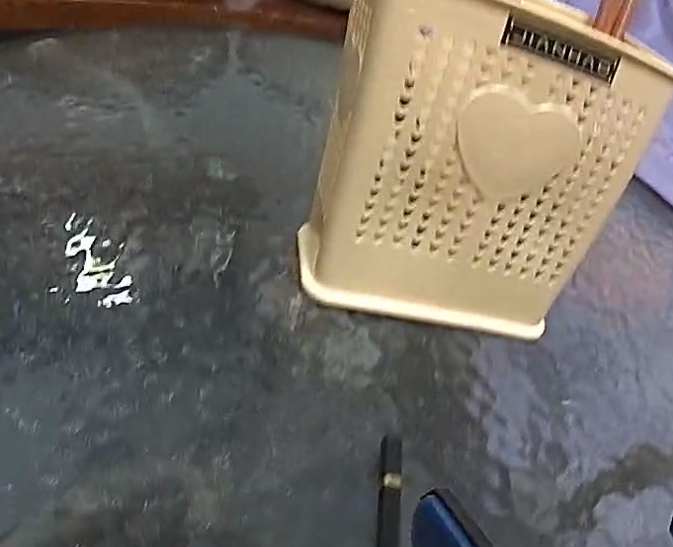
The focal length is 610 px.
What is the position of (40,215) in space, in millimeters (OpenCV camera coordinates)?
(-150, -32, 283)

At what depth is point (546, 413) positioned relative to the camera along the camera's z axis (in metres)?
0.274

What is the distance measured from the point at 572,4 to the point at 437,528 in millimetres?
1167

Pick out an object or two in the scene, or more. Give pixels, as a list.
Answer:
- round glass table (7, 374)

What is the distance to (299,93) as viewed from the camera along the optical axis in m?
0.506

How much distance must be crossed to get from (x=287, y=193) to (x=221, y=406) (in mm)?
171

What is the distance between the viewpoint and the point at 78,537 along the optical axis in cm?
16.3

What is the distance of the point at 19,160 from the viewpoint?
1.046ft

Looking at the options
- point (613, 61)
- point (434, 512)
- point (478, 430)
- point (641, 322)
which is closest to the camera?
point (434, 512)

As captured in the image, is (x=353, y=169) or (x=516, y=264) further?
(x=516, y=264)

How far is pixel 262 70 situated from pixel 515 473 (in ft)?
1.380

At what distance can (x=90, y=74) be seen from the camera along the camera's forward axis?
0.443 meters

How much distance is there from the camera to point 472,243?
27.2 cm

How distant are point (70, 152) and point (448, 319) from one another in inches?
9.44

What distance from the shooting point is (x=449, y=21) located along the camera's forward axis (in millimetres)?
206

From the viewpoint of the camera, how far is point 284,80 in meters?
0.525

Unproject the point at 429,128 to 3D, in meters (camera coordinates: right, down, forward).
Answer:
(0.038, -0.056, 0.232)

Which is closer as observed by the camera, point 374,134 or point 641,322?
point 374,134
